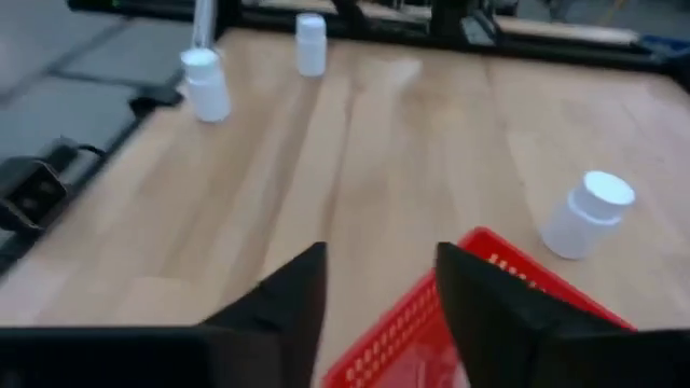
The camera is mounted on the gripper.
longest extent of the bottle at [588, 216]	7.7 cm
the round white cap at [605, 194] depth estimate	25.5 cm
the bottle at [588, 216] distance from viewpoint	26.6 cm
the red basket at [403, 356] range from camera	23.4 cm
